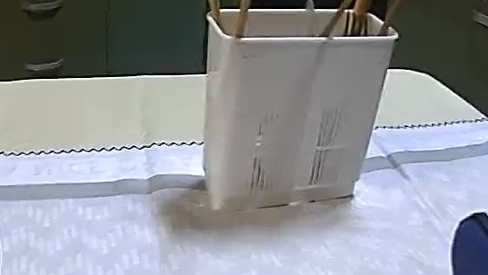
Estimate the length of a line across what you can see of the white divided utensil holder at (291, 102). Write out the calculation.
Real span ≈ 15.9 cm
Edges: (298, 201), (302, 11)
Span in pixels = √((302 - 298)² + (201 - 11)²) = 190 px
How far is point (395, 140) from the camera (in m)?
0.572
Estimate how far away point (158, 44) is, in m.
2.058
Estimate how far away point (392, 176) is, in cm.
51.0
